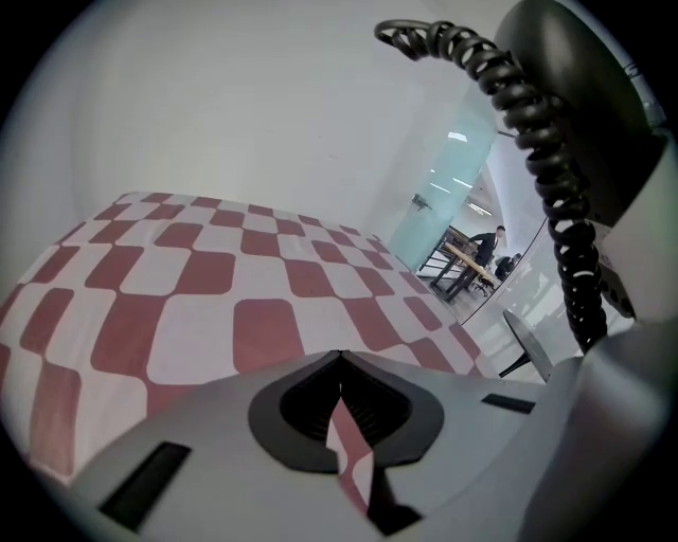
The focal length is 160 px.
Q: What distance separates pixel (432, 395) from the camera, in millimeters? Number only.
A: 48
Q: Estimate, in the real 3D scene, the distance from pixel (484, 226) to pixel (392, 350). Give it in millimeters. Number only.
A: 5543
Q: Tell me how far it is between pixel (292, 381) and pixel (342, 209). Give it in millimeters. Number only.
A: 1154
Q: What is the depth value of pixel (484, 226), in millimeters? Number only.
A: 3571
Q: camera to pixel (443, 271) distance pls
Give it in millimeters. Number only.
A: 2519
